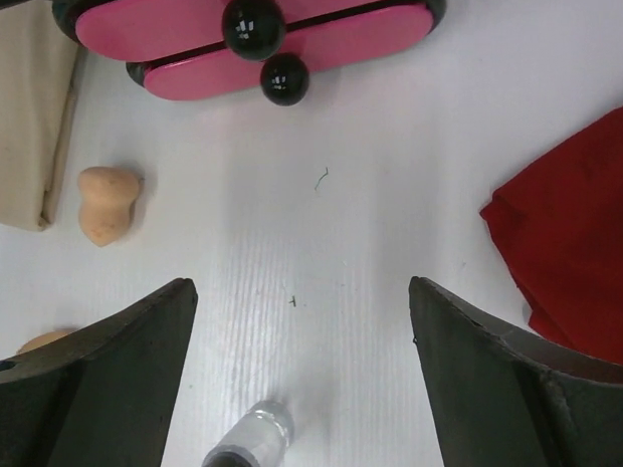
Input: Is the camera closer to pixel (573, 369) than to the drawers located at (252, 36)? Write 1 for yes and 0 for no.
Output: 1
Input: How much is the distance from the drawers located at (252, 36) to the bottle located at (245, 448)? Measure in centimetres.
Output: 20.4 centimetres
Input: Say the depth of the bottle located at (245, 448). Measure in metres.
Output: 0.223 metres
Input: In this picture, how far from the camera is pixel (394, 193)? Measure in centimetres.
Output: 28.1 centimetres
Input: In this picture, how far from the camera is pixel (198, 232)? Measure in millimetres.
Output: 305 millimetres
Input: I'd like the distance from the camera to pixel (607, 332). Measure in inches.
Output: 9.2 inches
